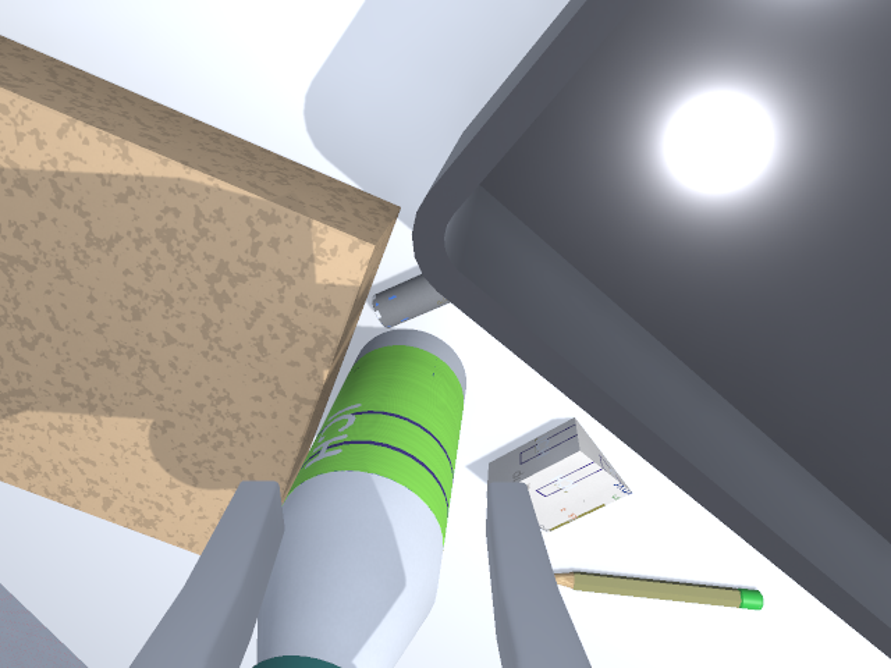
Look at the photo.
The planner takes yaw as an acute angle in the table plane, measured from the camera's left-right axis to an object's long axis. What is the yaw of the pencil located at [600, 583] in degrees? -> 2
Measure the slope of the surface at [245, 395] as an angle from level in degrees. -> 0
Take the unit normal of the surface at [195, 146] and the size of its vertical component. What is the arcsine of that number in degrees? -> 0
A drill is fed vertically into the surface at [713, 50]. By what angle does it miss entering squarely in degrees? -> 0
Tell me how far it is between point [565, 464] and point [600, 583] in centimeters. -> 8.4
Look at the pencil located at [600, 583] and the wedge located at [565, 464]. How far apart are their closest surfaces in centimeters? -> 2.3
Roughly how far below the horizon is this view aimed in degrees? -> 64
